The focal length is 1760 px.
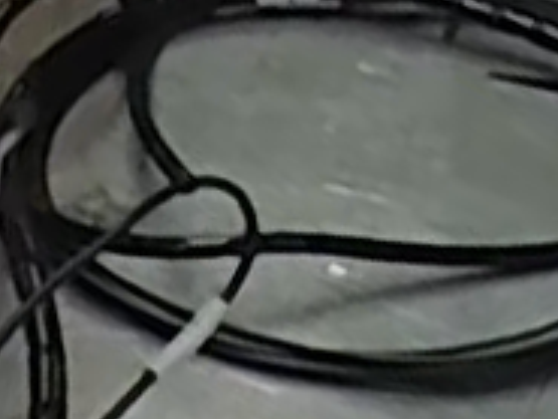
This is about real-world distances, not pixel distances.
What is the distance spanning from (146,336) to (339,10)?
0.149 m

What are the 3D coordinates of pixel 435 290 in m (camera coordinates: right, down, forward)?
(0.041, 0.021, 0.463)

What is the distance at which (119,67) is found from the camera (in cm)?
53.4

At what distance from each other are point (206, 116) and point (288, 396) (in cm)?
12.1

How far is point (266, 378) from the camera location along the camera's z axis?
17.19 inches

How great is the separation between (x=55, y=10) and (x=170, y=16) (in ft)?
0.119

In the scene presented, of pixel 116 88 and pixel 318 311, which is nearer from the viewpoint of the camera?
pixel 318 311

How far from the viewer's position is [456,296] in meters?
0.463

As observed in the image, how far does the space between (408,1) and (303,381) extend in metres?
0.162

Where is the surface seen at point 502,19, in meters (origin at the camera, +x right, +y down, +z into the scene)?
(0.068, -0.058, 0.546)

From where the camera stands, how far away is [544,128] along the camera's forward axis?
0.510 metres

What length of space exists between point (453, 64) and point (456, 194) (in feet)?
0.224

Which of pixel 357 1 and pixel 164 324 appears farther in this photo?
pixel 357 1

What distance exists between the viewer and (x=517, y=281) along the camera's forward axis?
46.7cm

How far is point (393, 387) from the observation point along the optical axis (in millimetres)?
437

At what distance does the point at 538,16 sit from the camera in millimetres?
547

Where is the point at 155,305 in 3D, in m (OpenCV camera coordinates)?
(-0.032, 0.025, 0.453)

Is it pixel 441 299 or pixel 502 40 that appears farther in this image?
pixel 502 40

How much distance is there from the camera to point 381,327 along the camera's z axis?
1.485ft

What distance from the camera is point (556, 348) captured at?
17.71 inches
